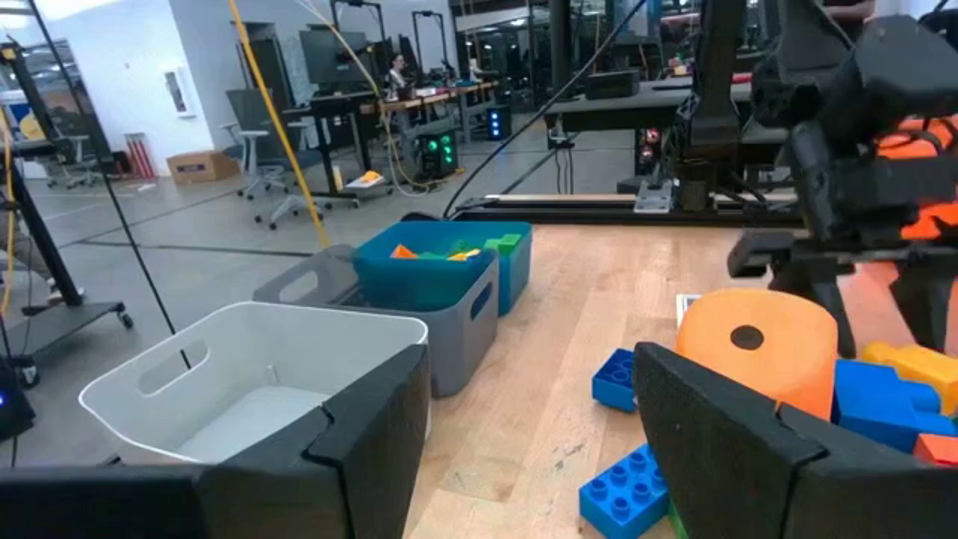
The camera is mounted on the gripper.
With the camera as the reference point, is the orange soft die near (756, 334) closer or farther than the white bin near (288, 352)?
[A] closer
[B] farther
A
So in this frame, is the gripper off to the left or the right of the orange soft die?
[A] left
[B] right
A
On which side of the white bin near (288, 352) do the gripper's jaws appear in the photo, left or right?
[A] left
[B] right
B
